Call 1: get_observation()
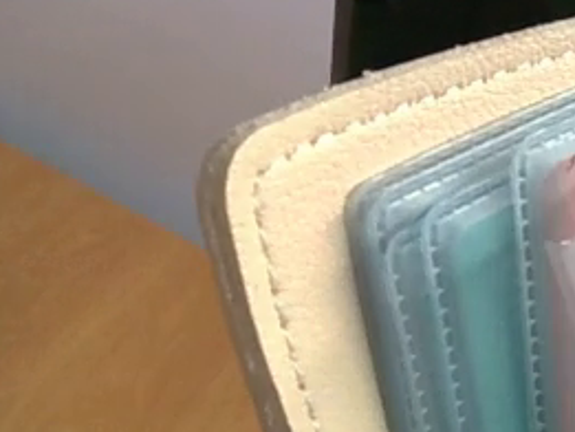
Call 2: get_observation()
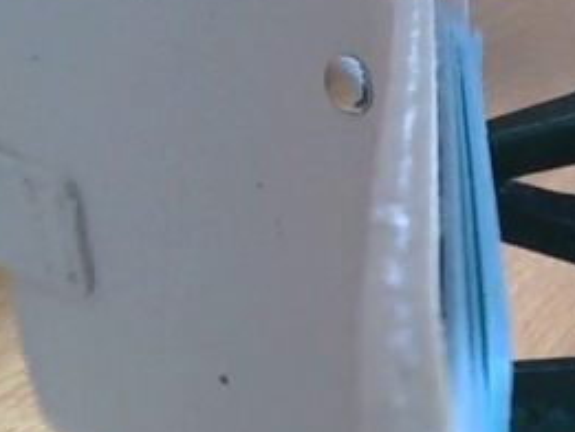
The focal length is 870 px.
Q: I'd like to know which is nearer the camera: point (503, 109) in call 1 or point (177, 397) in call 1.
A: Point (503, 109) in call 1
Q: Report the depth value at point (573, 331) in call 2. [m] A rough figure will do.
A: About 0.42 m
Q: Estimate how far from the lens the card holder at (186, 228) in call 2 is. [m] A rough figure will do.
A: About 0.13 m
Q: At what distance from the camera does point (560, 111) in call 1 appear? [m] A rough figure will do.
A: About 0.09 m
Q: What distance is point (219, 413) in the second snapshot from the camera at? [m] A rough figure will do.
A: About 0.14 m
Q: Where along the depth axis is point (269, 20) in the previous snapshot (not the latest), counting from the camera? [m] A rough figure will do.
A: About 0.79 m
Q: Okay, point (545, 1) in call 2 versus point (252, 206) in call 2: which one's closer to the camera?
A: Point (252, 206) in call 2
